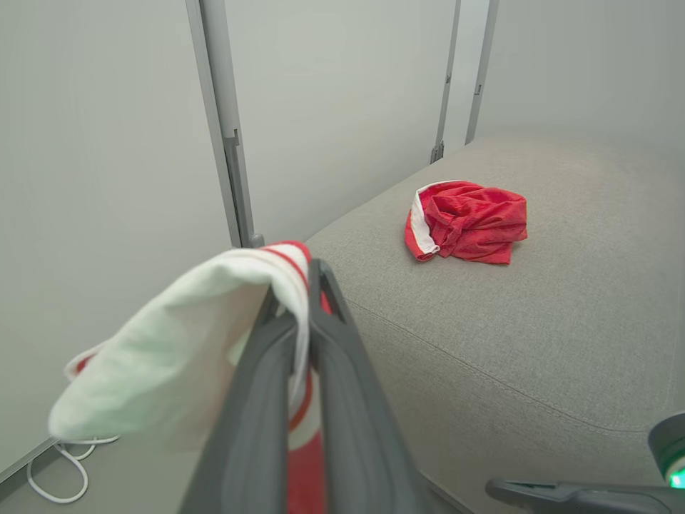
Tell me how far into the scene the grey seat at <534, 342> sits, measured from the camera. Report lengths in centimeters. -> around 42.0 centimeters
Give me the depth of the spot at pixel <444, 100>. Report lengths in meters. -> around 1.484 meters
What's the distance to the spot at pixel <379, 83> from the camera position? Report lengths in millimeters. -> around 1060 millimeters
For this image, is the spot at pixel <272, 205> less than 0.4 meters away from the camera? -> no
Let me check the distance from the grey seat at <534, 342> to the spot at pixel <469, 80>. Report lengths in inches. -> around 51.3 inches
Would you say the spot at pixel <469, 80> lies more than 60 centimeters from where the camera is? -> yes
